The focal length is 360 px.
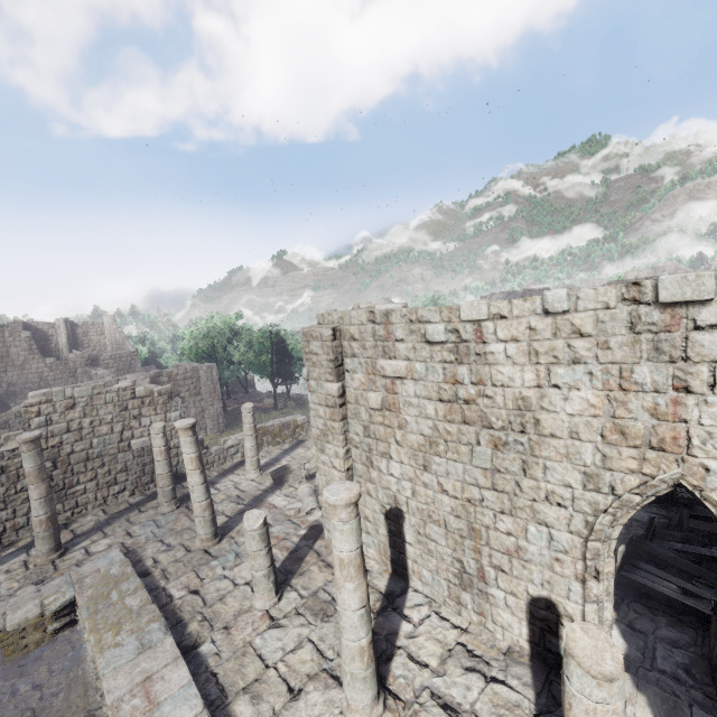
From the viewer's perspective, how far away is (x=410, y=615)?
8.09 metres

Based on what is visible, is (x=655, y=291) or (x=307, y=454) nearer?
(x=655, y=291)

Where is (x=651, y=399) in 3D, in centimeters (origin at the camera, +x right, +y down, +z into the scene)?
(415, 58, 508)

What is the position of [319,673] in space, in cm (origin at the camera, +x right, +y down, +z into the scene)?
(-74, 605, 688)

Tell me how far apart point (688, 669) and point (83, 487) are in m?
18.1

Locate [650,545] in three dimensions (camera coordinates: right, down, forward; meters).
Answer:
(7.33, 4.69, 9.01)

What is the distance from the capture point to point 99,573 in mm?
9812

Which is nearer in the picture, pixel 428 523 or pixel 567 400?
pixel 567 400

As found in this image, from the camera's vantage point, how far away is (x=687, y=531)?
9.59m

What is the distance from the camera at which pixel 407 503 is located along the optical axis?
8.63 metres

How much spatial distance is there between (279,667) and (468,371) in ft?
22.7

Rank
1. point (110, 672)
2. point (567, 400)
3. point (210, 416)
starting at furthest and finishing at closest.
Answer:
point (210, 416)
point (110, 672)
point (567, 400)

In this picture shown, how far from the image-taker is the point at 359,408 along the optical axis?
30.7 ft

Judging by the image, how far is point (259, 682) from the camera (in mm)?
6770

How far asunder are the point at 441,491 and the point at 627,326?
15.7 ft

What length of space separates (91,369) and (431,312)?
129 ft

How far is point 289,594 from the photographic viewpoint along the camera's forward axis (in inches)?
351

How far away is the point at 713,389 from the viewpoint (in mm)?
4613

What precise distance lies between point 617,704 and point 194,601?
355 inches

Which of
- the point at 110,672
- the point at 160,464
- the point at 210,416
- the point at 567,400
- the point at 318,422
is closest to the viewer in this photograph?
the point at 567,400

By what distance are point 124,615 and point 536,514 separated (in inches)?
362

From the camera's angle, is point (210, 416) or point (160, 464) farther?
point (210, 416)

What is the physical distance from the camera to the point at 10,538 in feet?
40.8
